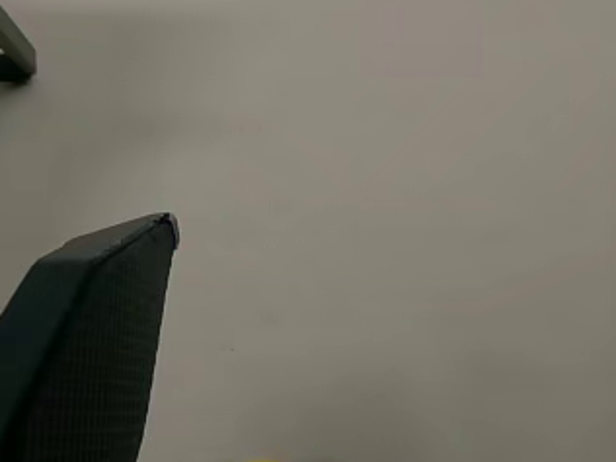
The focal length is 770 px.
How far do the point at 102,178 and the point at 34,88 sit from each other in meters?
0.060

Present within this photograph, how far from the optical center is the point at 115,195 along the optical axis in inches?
10.05

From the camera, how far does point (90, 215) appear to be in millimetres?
247

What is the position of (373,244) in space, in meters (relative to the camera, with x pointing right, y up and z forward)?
(0.021, -0.004, 0.249)

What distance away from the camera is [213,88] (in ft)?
1.013

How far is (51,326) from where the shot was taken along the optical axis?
0.231ft

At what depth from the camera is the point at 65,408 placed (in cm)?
7.0

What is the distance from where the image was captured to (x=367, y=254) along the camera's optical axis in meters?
0.245

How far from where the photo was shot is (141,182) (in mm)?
262

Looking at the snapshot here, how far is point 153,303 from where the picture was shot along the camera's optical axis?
100 millimetres

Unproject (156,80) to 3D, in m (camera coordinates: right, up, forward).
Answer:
(-0.060, 0.061, 0.309)

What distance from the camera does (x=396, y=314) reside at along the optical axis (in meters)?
0.225

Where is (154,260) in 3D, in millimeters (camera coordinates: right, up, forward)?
(-19, -4, 100)
